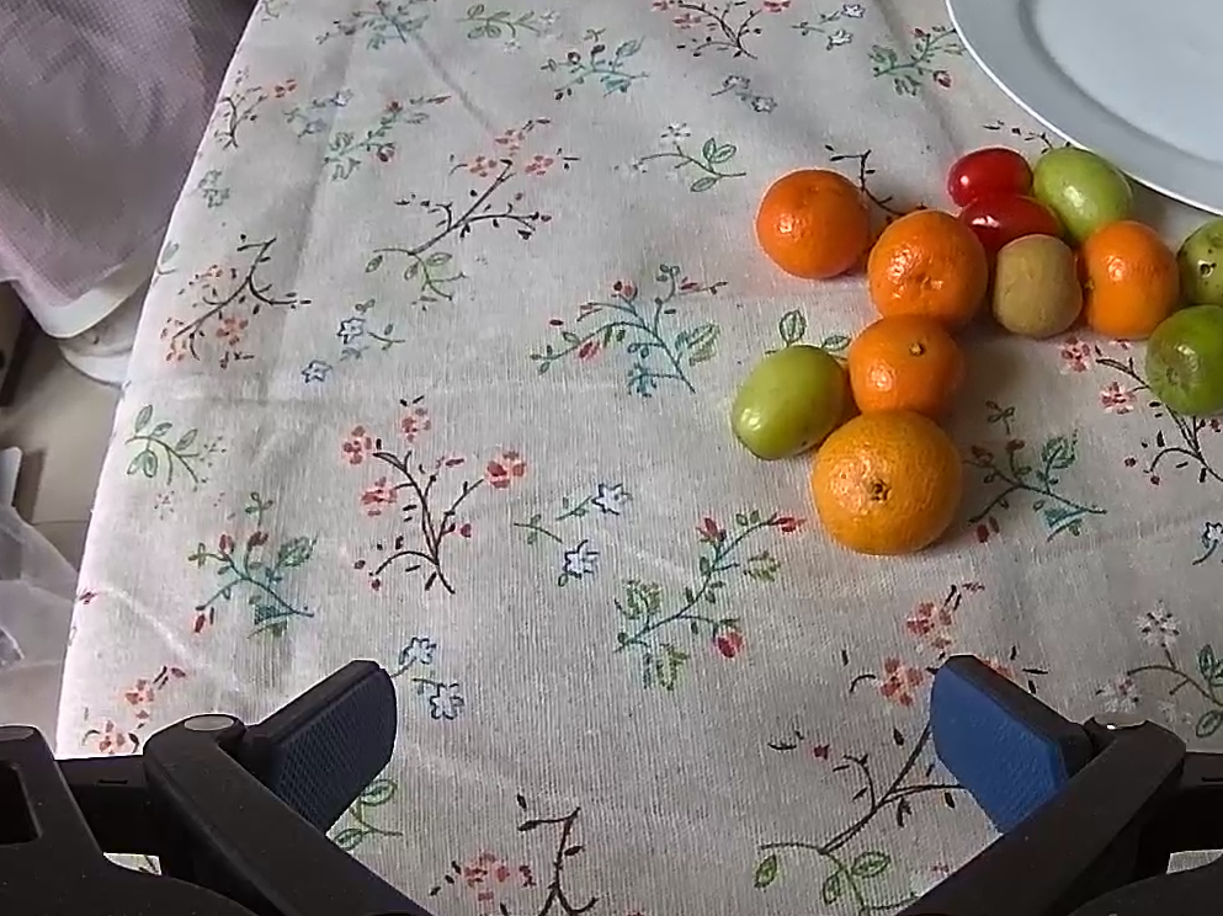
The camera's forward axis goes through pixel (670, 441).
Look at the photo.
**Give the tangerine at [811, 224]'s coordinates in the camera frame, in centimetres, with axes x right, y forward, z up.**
3.9, 24.2, 6.1

